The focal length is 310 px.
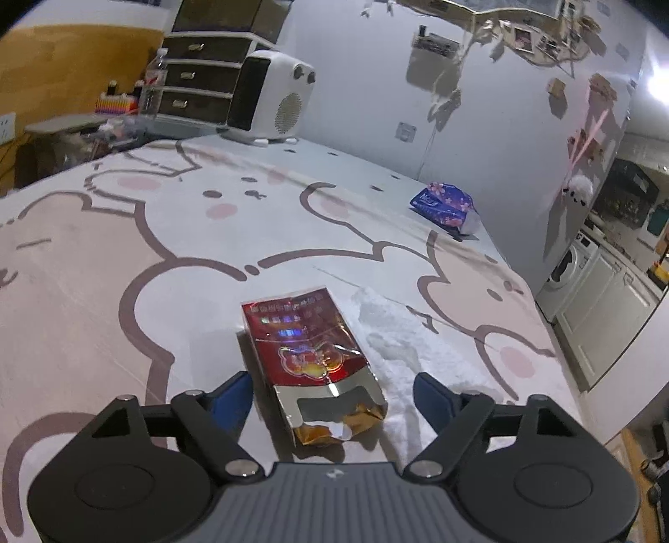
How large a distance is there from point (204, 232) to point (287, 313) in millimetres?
152

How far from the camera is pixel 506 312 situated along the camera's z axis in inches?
13.31

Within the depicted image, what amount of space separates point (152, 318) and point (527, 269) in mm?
1107

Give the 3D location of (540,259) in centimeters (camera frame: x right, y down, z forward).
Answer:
(71.5, -16.0, 90.2)

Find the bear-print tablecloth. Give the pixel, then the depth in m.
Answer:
[125,250], 0.212 m

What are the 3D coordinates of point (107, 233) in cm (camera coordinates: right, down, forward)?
(-20.3, -6.5, 22.2)

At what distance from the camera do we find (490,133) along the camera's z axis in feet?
2.46

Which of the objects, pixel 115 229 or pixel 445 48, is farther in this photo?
pixel 445 48

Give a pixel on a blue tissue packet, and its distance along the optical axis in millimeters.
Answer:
(445, 206), 526 millimeters

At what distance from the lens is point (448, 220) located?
520 mm

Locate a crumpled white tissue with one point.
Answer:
(401, 346)

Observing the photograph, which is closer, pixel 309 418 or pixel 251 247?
pixel 309 418

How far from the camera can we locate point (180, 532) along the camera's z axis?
0.04 meters

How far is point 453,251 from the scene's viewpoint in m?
0.42

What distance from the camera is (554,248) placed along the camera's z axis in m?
0.86

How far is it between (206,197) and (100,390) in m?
0.27

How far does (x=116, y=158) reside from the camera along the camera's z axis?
36.8 centimetres

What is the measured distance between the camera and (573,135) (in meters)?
0.65

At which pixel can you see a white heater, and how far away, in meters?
(272, 100), 0.582 meters

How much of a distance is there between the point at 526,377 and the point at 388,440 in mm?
173

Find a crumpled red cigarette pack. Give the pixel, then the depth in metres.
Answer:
(305, 342), 0.161 metres
